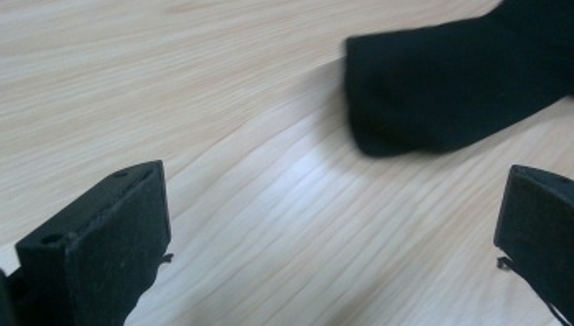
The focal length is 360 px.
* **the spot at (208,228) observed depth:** 5.3 in
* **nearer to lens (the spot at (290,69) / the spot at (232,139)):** The spot at (232,139)
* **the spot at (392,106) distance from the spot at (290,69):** 2.3 in
